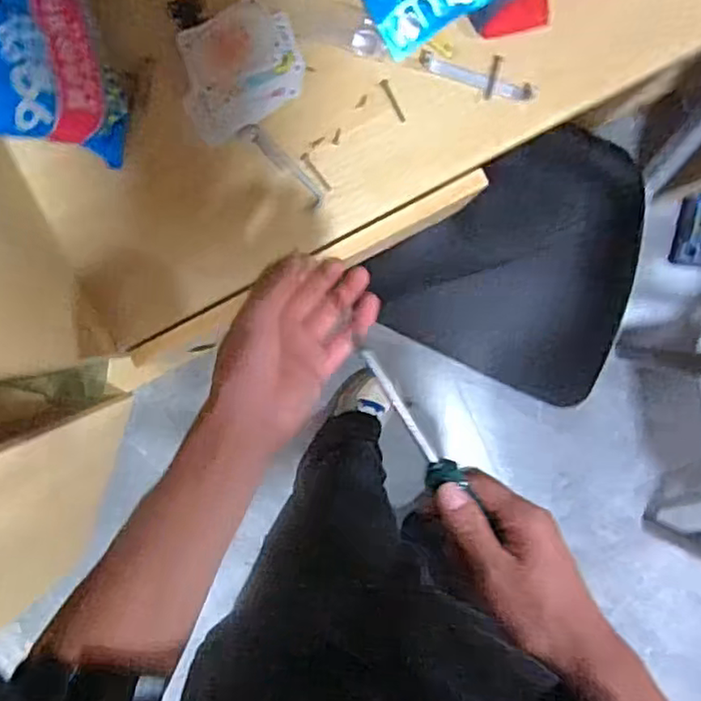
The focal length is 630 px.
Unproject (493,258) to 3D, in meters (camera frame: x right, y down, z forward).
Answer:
(0.308, -0.194, 1.446)

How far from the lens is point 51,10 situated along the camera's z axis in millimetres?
510

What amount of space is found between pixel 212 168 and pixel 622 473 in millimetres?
1087

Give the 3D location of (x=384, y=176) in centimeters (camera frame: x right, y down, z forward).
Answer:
(3.0, -15.9, 61.3)

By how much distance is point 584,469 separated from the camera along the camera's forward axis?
133.9 cm

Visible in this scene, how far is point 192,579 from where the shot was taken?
1.208ft

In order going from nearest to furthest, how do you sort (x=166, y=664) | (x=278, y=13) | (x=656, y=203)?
(x=166, y=664)
(x=278, y=13)
(x=656, y=203)

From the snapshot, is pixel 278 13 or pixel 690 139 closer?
pixel 278 13

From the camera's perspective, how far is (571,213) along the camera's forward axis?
1.33 metres

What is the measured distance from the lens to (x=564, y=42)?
59.3 centimetres

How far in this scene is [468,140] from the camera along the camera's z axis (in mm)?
610

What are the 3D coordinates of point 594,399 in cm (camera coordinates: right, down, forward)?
(49.2, 10.7, 133.4)

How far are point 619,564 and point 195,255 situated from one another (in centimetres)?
115.4

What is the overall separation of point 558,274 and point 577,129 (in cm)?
27.5

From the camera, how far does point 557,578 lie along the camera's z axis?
14.57 inches

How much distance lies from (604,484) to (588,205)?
1.843 ft

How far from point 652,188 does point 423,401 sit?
55.8cm

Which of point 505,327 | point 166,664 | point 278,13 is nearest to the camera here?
point 166,664

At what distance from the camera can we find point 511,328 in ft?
4.71

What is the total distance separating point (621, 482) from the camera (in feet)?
4.39

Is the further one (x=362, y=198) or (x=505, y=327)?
(x=505, y=327)

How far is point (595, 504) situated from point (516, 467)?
17.8cm

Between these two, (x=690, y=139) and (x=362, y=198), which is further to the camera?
(x=690, y=139)
